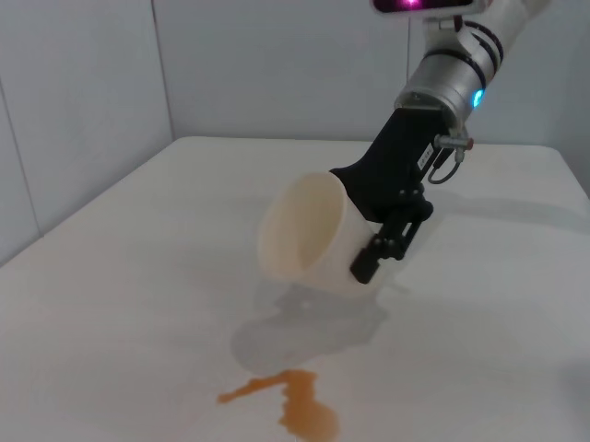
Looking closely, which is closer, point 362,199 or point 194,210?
point 362,199

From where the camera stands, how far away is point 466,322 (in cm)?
45.5

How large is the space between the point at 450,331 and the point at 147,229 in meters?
0.34

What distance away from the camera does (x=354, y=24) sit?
0.82m

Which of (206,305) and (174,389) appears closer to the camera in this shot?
(174,389)

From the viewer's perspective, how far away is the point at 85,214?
2.177ft

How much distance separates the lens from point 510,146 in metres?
0.86

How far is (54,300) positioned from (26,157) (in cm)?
17.5

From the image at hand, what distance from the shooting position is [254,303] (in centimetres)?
48.7

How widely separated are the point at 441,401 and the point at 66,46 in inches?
21.54

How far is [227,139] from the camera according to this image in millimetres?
933

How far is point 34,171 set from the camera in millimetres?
598

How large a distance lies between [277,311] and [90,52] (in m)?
0.43

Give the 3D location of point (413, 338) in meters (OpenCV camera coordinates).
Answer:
(0.097, 0.090, 0.437)

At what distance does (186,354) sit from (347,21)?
0.58 meters

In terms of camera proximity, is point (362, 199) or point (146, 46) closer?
point (362, 199)

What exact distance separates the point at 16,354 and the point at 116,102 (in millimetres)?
424

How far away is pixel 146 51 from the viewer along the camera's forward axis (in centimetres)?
83.7

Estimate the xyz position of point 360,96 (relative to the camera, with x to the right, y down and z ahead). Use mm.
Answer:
(111, -196, 868)

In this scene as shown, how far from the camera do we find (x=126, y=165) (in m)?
0.80

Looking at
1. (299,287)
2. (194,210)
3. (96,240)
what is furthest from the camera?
(194,210)

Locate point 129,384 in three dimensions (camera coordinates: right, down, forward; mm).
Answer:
(-112, 113, 396)

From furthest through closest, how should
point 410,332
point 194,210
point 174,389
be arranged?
point 194,210
point 410,332
point 174,389
